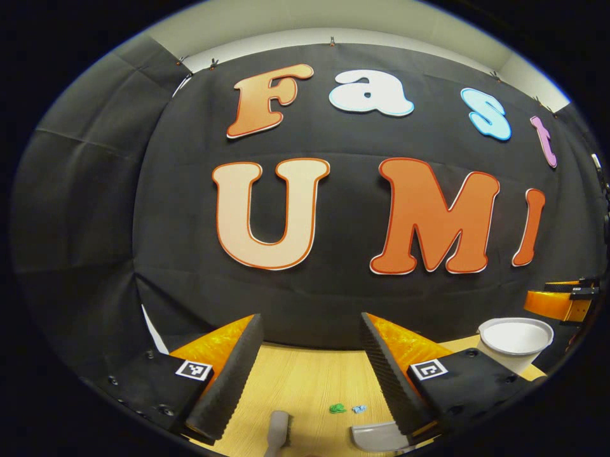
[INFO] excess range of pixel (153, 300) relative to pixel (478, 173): 12.5 centimeters
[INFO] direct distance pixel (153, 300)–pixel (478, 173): 106.8 centimeters
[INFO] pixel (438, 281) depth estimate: 41.3 centimeters
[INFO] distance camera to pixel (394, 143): 42.3 centimeters
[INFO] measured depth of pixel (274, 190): 47.7 centimeters
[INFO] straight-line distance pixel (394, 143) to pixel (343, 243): 31.0 centimeters
